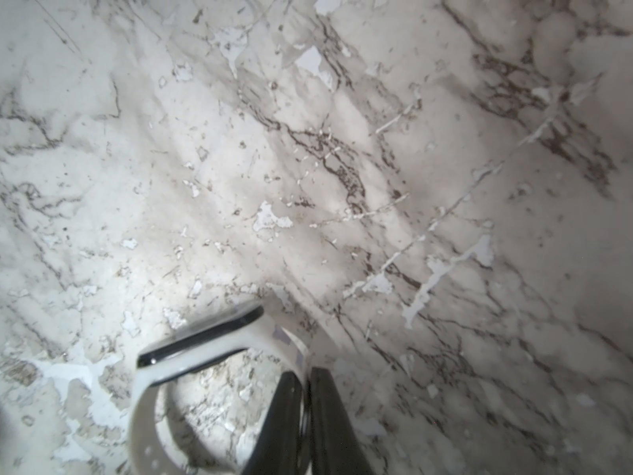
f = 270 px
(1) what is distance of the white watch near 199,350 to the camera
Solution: About 9.2 cm
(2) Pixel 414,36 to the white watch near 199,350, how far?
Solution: About 13.6 cm
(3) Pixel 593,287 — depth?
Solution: About 10.8 cm
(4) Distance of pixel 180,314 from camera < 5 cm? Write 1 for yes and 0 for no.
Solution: 0
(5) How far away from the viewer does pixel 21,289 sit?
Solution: About 10.2 cm
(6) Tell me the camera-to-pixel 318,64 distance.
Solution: About 10.5 cm
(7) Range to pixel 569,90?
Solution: About 10.7 cm
